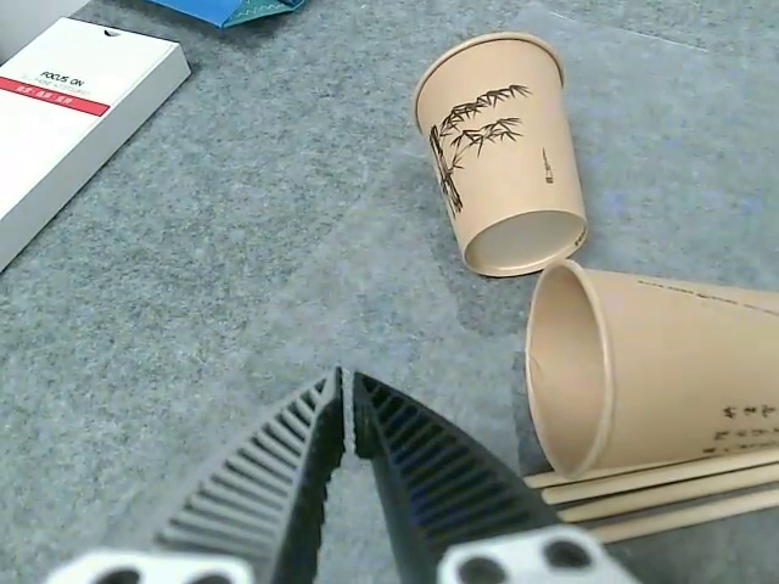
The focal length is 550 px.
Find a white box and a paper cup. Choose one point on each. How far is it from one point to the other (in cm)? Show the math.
White box: pixel (85, 84), depth ≈ 32.6 cm
Paper cup: pixel (488, 100), depth ≈ 23.0 cm
Difference across the image ≈ 22.5 cm
Depth difference = 32.6 − 23.0 = 9.6 cm
Straight-line distance = √(difference across the image² + depth difference²) = √(22.5² + 9.6²) = 24.5 cm
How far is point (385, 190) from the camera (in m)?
0.293
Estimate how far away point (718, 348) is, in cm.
16.5
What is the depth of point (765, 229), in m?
0.262
